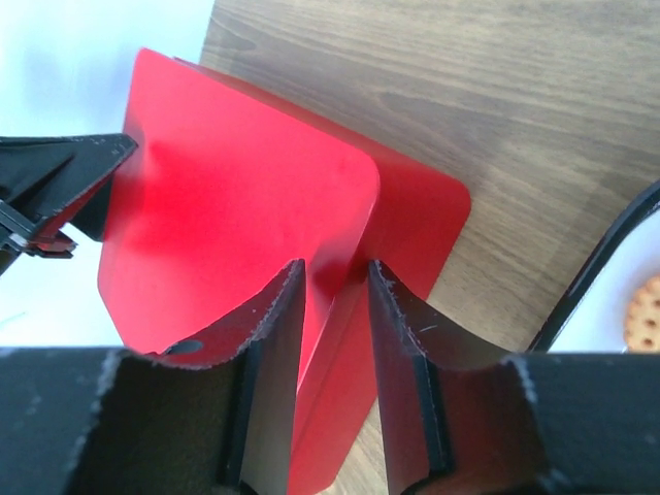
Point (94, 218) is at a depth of 305 mm.
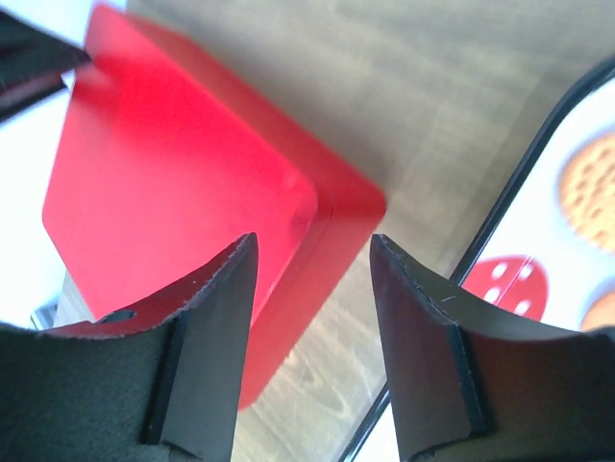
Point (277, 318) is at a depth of 195 mm.
